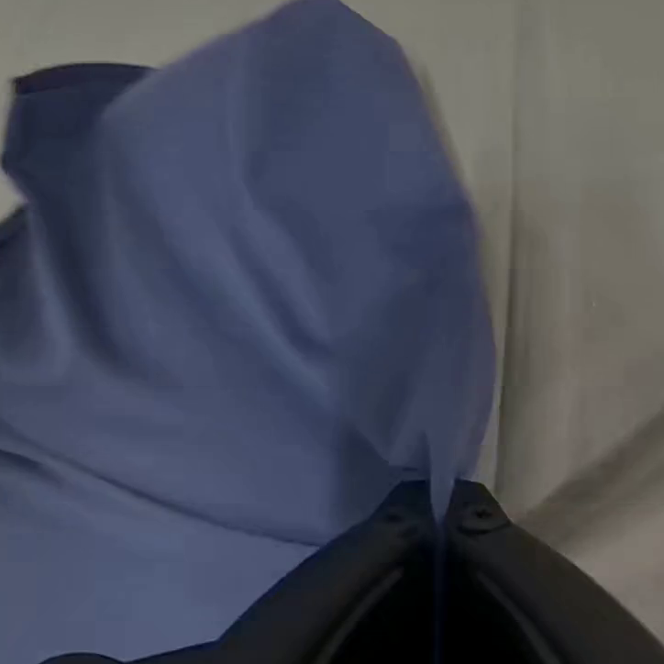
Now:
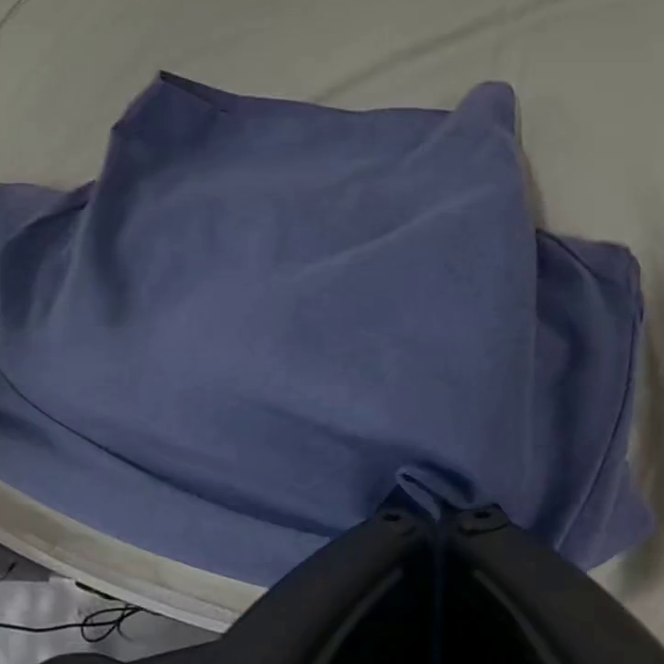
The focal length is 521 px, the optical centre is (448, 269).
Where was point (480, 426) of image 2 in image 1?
moved
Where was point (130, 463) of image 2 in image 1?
moved
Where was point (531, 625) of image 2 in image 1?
on the gripper
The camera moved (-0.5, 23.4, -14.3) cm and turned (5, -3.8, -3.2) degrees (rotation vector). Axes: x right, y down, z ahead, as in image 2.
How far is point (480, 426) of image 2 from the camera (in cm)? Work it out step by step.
In image 1: it moved, so can't triangulate
Estimated depth ≈ 13.6 cm
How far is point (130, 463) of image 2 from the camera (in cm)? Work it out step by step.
In image 1: it moved, so can't triangulate
Estimated depth ≈ 16.1 cm
